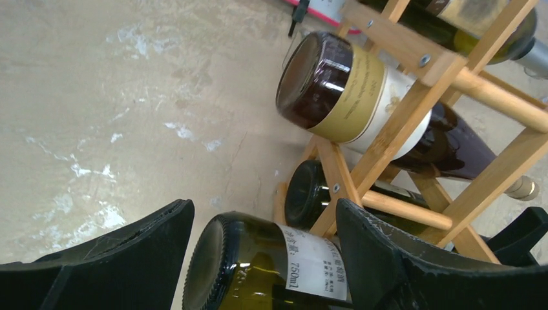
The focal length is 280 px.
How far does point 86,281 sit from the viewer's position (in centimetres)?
6.5

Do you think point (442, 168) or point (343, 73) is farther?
point (442, 168)

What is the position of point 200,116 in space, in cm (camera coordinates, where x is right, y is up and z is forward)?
(-9.5, 5.0, 33.9)

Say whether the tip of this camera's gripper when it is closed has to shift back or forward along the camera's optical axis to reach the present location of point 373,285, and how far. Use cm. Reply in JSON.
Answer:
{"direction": "back", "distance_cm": 5.5}

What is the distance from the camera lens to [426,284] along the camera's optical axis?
60mm

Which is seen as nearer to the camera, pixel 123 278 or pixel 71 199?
pixel 123 278

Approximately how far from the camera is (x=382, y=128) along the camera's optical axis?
19.6cm

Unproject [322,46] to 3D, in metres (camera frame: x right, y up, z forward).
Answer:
(0.030, 0.077, 0.191)

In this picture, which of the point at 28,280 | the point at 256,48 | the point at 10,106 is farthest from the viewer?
the point at 256,48

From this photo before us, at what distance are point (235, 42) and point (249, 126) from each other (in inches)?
4.51

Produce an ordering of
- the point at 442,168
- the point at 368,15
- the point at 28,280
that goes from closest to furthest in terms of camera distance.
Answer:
the point at 28,280
the point at 368,15
the point at 442,168

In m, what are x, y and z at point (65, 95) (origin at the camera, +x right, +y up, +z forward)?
(-0.229, 0.067, 0.295)

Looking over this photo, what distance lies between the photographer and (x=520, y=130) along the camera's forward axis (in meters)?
0.535

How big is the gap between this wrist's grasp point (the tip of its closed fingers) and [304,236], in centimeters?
4.8

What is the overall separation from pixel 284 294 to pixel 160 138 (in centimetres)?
24.1

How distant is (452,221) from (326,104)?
0.153 metres

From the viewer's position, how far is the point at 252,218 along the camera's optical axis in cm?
17.5

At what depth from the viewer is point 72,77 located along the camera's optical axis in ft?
0.984

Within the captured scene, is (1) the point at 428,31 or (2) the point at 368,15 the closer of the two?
(2) the point at 368,15

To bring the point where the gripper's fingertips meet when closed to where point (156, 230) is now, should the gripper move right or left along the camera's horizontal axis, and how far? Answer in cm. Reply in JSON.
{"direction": "left", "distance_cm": 3.7}

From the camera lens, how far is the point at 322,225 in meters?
0.224

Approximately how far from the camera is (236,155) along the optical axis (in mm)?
347

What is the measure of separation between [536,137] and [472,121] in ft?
1.143

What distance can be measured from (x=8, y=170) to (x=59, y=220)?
6.8cm

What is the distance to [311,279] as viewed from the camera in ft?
0.518

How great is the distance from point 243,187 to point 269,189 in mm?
34

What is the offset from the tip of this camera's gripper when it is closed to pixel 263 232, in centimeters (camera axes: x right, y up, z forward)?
(-0.1, -1.9, 1.7)
